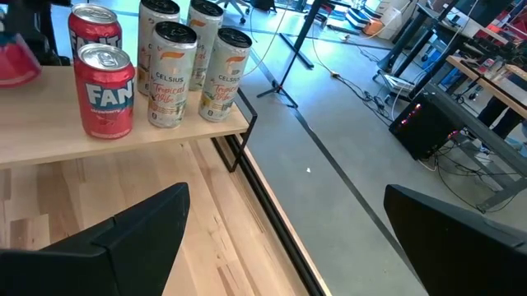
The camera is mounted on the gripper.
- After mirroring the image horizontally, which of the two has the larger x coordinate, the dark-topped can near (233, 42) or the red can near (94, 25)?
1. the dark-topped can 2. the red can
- 2. the red can
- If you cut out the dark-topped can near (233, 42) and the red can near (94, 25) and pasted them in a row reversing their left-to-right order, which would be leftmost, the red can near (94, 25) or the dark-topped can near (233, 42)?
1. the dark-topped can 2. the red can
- 1. the dark-topped can
